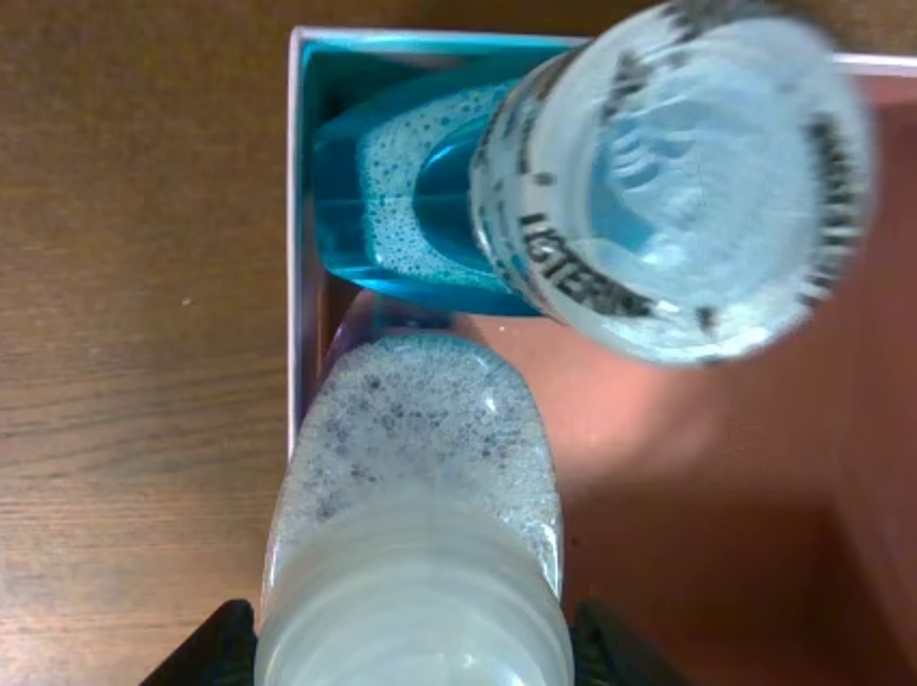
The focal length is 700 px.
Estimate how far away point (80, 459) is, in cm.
24.5
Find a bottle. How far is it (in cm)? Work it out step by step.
Position in the image: (666, 192)
Endpoints: (598, 40), (756, 348)
Apparent size = √((756 - 598)² + (348 - 40)²) = 346 px
Actual size ≈ 3.0 cm
Depth = focal length × actual size / apparent size = 700 × 3.0 / 346 = 6.1 cm
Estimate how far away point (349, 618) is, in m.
0.08
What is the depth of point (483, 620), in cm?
8.2
